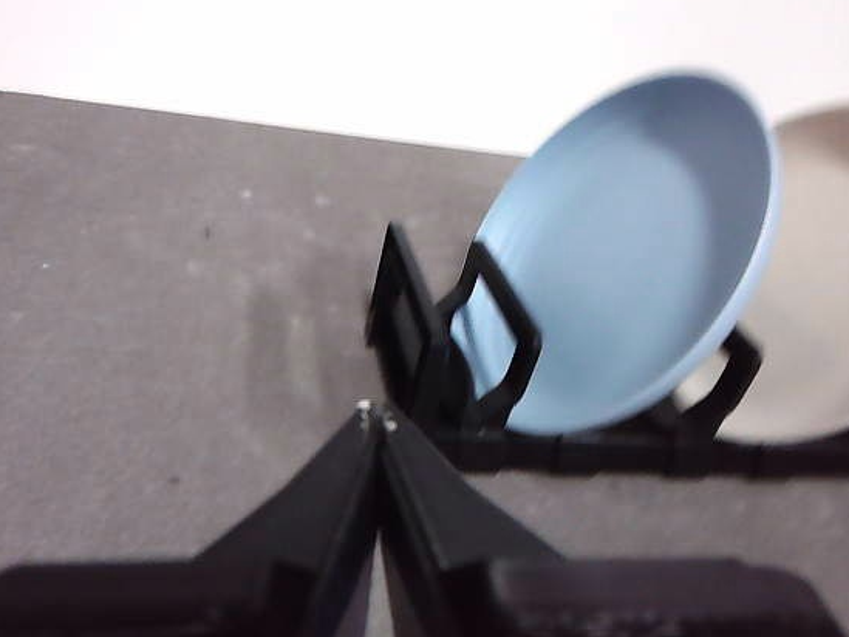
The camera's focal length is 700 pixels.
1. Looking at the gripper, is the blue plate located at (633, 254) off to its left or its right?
Right
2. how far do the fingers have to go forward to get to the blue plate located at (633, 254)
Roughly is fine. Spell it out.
Two hundred thirty-two millimetres
